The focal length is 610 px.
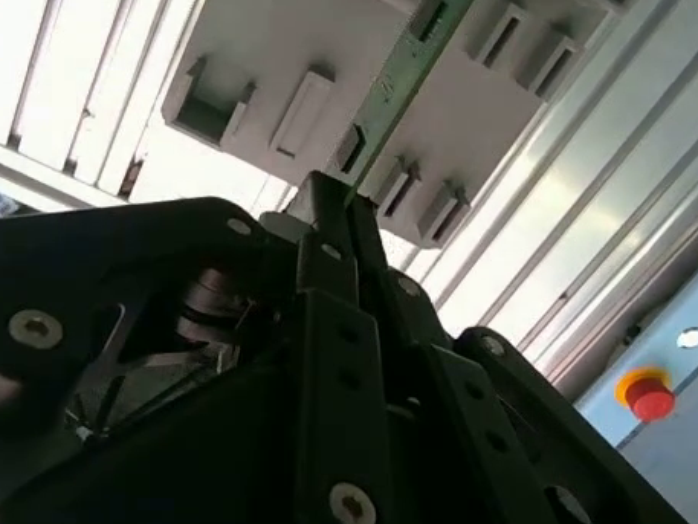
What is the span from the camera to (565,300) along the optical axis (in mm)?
468

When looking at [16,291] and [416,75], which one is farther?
[416,75]

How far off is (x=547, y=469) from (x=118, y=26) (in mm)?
349

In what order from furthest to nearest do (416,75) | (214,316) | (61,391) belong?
(416,75) > (214,316) > (61,391)

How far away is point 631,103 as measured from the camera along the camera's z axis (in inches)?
15.31

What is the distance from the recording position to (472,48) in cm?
35.4

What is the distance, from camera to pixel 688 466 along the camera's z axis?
0.51m

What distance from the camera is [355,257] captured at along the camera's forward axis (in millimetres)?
140

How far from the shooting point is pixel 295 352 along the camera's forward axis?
90 millimetres

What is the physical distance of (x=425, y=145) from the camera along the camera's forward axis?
0.39 meters

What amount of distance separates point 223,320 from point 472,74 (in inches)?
11.82

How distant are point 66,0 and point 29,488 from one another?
0.36 m

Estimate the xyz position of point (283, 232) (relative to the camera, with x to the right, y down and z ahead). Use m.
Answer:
(-0.014, -0.006, 0.131)

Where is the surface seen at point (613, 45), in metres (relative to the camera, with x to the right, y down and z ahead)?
(0.157, -0.129, 0.371)

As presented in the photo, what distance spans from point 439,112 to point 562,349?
223 mm

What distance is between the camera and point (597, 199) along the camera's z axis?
422mm

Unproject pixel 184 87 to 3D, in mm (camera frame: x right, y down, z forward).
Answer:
(-92, -97, 328)

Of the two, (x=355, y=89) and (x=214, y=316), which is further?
(x=355, y=89)

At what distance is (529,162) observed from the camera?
0.41 m

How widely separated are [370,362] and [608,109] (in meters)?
0.36

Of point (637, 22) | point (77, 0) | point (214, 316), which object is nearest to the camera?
point (214, 316)

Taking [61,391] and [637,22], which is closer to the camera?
[61,391]
